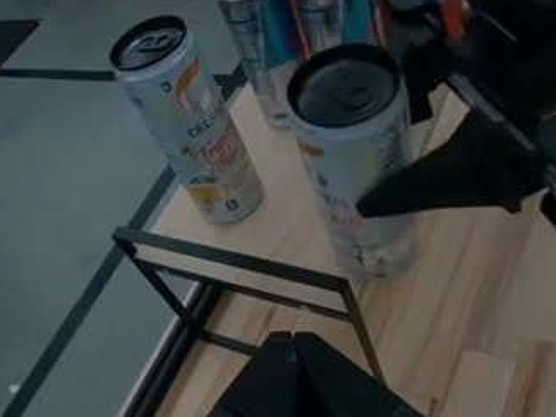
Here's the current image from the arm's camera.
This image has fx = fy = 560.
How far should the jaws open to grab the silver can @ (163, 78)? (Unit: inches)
approx. 2.0 in
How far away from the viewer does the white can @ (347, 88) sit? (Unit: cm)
approx. 26.6 cm
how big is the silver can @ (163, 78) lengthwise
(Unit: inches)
approx. 6.2 in
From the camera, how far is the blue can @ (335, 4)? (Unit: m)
approx. 0.375 m
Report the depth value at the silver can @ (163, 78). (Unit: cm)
approx. 34.0 cm
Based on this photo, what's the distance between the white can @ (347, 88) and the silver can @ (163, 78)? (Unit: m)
approx. 0.127 m
